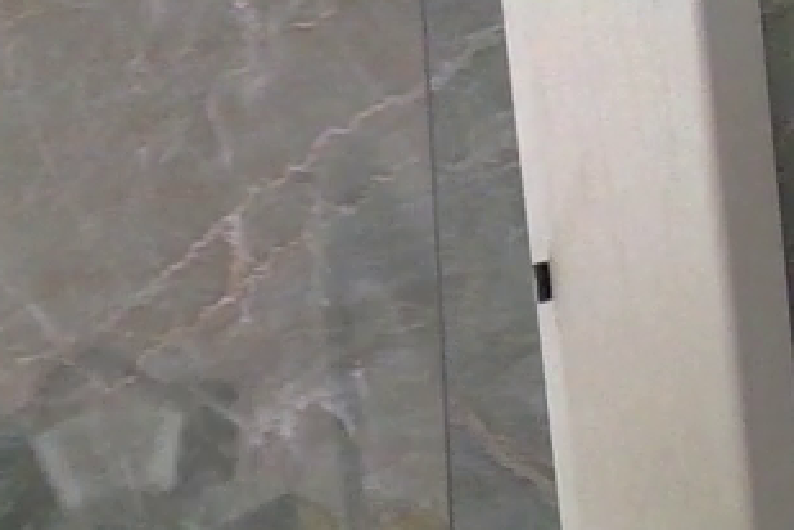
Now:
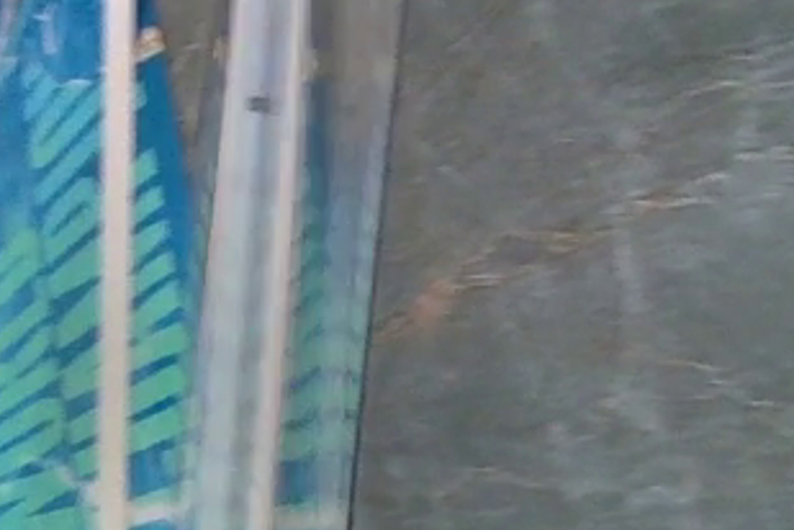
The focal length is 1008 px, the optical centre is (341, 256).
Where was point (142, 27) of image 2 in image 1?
out of view
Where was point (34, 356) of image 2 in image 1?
out of view
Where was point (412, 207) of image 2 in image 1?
out of view
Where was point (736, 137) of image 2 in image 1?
out of view
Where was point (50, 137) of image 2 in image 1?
out of view
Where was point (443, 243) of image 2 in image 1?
out of view
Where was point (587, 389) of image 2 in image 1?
out of view
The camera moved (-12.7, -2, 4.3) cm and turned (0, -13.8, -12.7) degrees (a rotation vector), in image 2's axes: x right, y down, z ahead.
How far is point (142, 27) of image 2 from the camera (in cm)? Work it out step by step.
Same point in image 1: out of view, so can't triangulate
Estimated depth ≈ 38.8 cm
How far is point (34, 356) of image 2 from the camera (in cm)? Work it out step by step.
Same point in image 1: out of view, so can't triangulate
Estimated depth ≈ 46.0 cm
